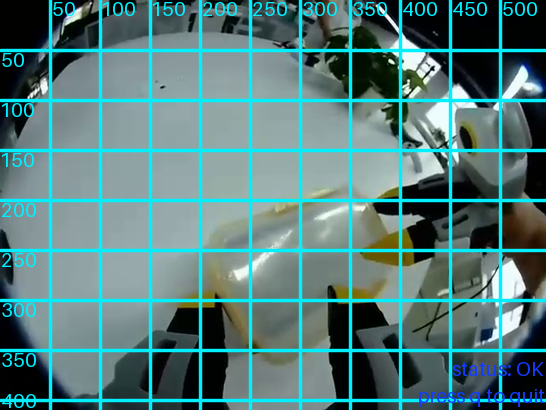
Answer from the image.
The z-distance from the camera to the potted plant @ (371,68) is 0.350 m.
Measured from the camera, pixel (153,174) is 0.179 m away.
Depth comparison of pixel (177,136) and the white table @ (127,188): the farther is pixel (177,136).
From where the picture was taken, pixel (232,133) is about 0.253 m away.
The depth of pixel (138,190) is 0.163 m.
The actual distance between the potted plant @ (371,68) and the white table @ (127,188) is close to 0.604 m.
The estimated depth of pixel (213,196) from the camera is 0.201 m.
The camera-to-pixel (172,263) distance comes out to 0.151 m.
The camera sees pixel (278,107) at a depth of 0.335 m.
